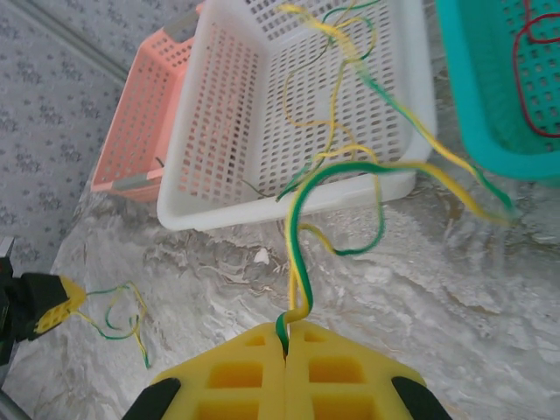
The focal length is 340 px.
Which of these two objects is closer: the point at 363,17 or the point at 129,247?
the point at 363,17

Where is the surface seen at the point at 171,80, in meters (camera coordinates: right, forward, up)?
(-0.205, 0.638, 0.245)

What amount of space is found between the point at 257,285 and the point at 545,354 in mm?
248

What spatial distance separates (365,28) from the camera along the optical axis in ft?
1.341

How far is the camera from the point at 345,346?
76 mm

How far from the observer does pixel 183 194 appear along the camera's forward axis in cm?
35.6

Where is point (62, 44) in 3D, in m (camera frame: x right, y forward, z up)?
(-0.484, 0.748, 0.368)

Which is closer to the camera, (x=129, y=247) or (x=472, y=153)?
(x=472, y=153)

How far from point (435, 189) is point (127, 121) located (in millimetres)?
487

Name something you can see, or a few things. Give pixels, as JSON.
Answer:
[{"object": "longer yellow-green cable", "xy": [303, 227]}, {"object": "red cable", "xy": [517, 77]}]

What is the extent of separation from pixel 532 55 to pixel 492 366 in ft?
0.842

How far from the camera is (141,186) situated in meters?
0.450

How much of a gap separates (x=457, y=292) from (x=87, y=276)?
567mm

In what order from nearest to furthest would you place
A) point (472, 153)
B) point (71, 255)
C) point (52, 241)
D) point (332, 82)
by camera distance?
point (472, 153), point (332, 82), point (71, 255), point (52, 241)

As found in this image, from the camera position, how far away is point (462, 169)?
291 millimetres

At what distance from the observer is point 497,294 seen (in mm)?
245

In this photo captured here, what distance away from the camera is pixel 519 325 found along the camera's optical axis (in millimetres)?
232

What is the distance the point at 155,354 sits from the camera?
0.422 metres
